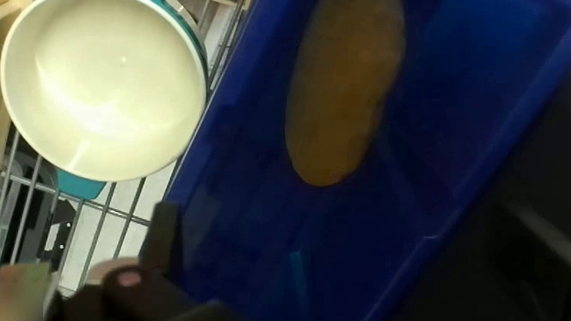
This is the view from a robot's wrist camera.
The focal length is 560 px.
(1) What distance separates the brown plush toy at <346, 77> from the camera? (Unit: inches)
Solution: The brown plush toy at <346, 77> sits about 13.1 in away.
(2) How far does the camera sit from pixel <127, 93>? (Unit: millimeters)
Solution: 402 mm from the camera.
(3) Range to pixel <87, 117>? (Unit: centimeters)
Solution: Roughly 40.0 cm from the viewpoint.
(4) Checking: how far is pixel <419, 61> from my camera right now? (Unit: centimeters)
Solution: Depth: 38.5 cm.
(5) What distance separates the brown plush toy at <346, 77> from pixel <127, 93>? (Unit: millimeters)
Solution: Roughly 165 mm.
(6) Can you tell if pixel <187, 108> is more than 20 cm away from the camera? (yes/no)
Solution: yes
